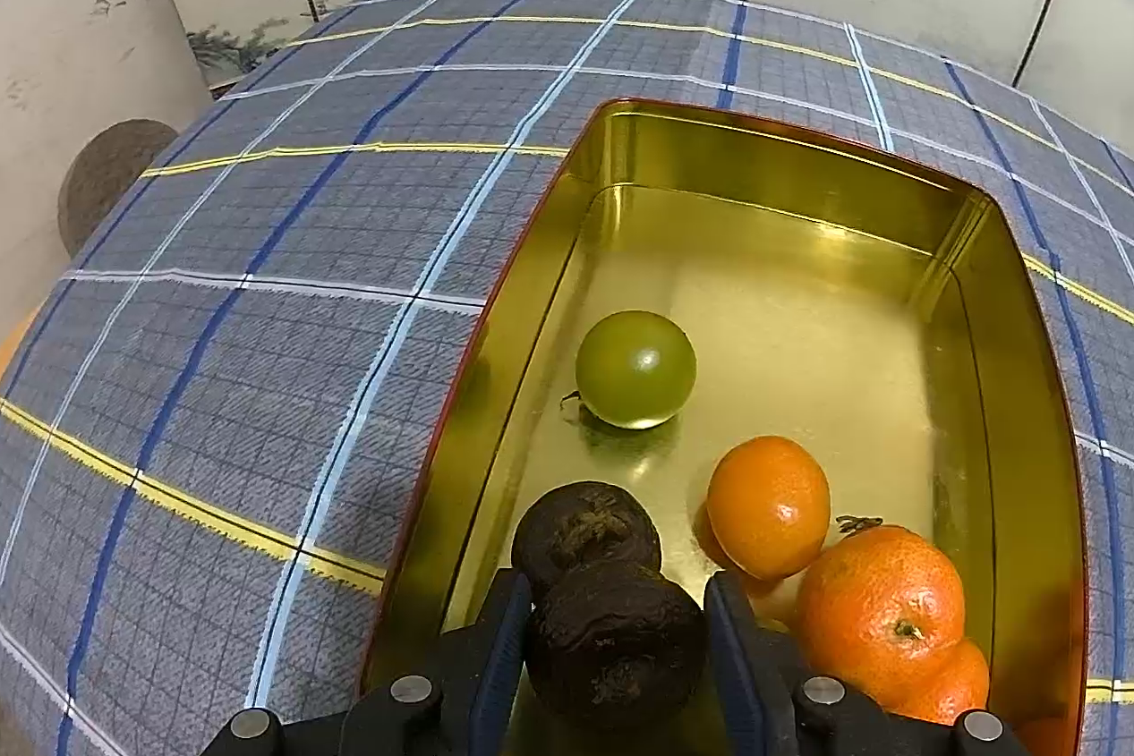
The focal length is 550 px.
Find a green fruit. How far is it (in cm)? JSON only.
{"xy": [634, 358], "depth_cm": 15.5}
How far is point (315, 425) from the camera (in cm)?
18.1
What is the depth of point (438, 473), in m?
0.125
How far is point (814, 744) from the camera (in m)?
0.066
